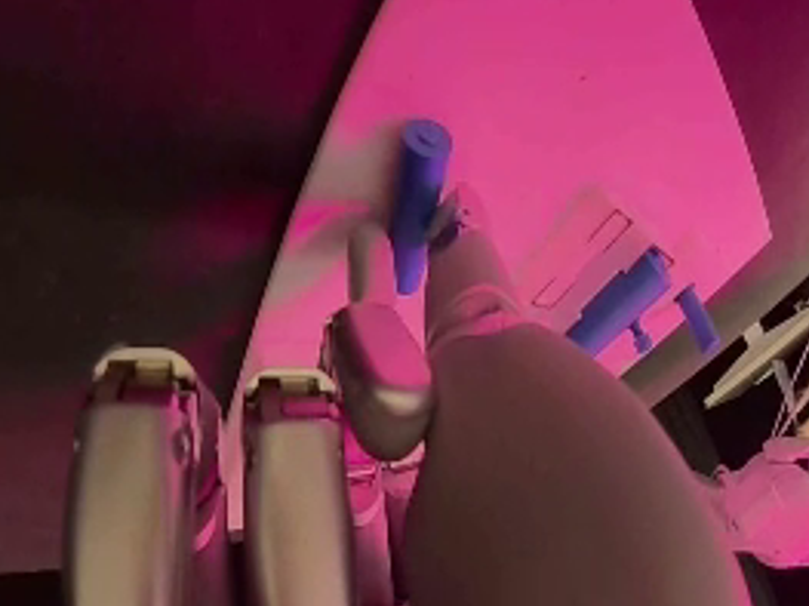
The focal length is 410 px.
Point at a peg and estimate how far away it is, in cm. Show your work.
Position in the image: (416, 186)
Edges: (405, 294), (428, 120)
Span in the image = √((428 - 405)² + (294 - 120)²) = 176 px
Physical span ≈ 5.1 cm
Depth = focal length · physical span / span in the image = 410 · 5.1 / 176 = 11.9 cm
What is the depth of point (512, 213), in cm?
15.4
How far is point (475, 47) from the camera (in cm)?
9.7
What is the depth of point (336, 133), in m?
0.100
